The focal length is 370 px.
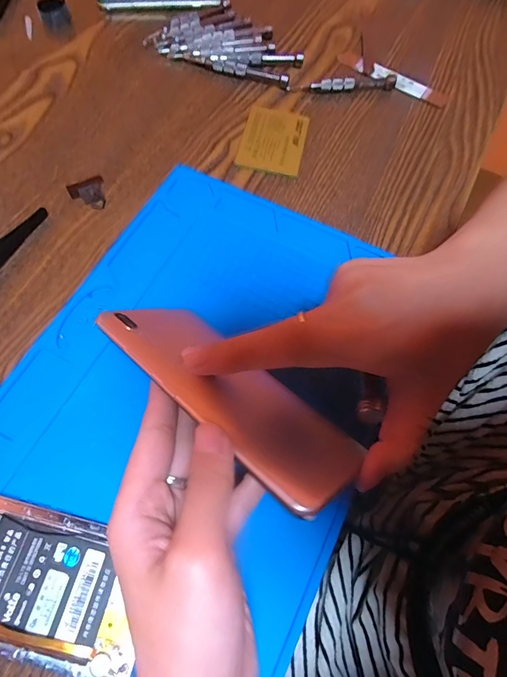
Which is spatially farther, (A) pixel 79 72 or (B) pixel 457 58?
(B) pixel 457 58

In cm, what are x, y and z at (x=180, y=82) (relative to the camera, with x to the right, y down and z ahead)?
(-7.3, -23.9, 39.4)

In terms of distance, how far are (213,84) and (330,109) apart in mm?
115

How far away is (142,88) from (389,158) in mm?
239

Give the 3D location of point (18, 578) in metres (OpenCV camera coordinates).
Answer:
(-0.126, 0.129, 0.174)

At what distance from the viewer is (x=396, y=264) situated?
0.190 m

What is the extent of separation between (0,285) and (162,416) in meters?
0.189

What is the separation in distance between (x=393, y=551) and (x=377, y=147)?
0.395 metres

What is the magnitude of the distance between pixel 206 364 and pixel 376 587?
0.363 meters

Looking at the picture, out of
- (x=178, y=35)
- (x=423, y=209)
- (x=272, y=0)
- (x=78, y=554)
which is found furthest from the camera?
(x=272, y=0)

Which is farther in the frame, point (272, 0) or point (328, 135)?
point (272, 0)

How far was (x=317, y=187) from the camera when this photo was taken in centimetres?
34.4

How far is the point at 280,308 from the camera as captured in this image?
0.912 ft

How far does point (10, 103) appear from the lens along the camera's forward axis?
1.181ft

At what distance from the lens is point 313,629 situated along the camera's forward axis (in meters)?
0.384

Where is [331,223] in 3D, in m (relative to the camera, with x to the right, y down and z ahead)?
(0.062, -0.088, 0.321)

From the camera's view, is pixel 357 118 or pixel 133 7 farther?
pixel 133 7

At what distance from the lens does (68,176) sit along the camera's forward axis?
0.323m

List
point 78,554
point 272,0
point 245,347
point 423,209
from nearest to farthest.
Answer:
point 245,347 → point 78,554 → point 423,209 → point 272,0

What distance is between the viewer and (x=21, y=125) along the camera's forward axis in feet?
1.138

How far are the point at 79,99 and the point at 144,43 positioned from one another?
99 millimetres

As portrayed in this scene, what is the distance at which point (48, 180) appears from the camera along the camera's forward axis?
319 millimetres

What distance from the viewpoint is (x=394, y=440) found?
0.172 m
